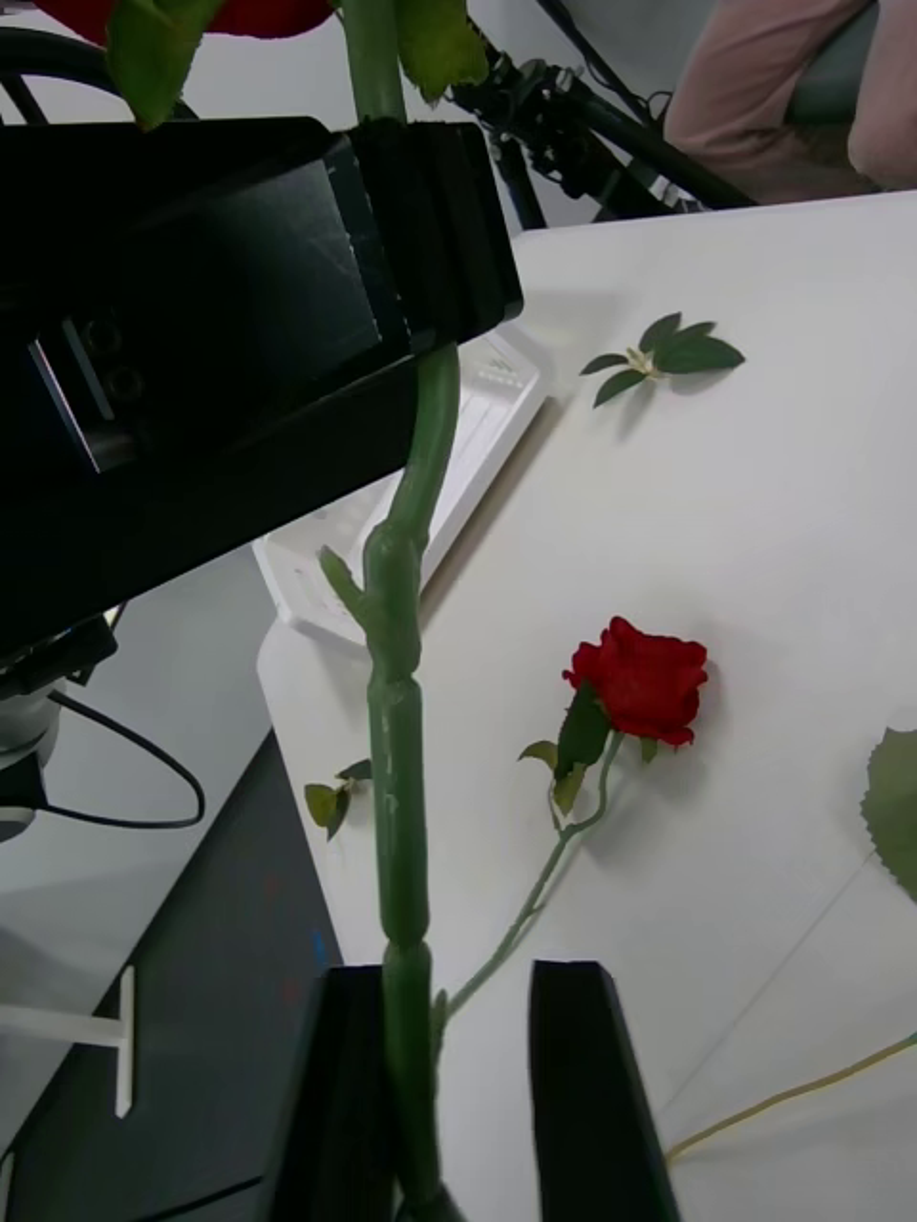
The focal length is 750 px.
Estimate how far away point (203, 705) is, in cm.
266.9
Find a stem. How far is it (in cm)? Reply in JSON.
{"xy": [530, 909], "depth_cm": 50.1}
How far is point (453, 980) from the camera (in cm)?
53.1
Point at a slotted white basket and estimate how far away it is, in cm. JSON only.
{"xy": [491, 388], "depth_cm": 85.6}
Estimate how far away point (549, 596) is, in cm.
62.9
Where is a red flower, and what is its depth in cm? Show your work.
Pixel: (640, 684)
Endpoints: (573, 658), (698, 700)
Span in the image = sqrt((698 - 573)^2 + (700 - 658)^2) = 132 px
Real span ≈ 7.8 cm
Depth = focal length * real span / span in the image = 750 * 7.8 / 132 = 44.3 cm
